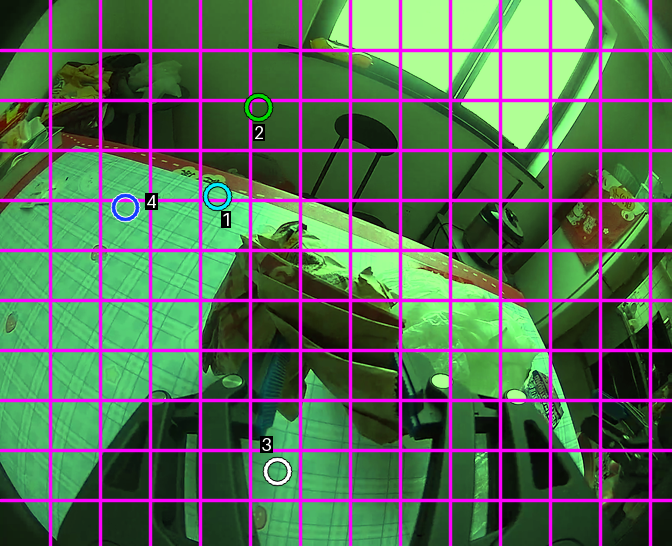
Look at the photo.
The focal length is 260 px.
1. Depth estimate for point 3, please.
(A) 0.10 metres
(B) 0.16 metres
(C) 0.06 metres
(B)
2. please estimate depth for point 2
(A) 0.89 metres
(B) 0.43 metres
(A)
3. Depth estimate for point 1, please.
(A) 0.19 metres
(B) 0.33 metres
(B)
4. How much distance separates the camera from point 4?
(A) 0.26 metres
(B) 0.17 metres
(A)
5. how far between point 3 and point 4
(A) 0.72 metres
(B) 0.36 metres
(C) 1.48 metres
(B)
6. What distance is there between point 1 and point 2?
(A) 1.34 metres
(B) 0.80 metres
(B)
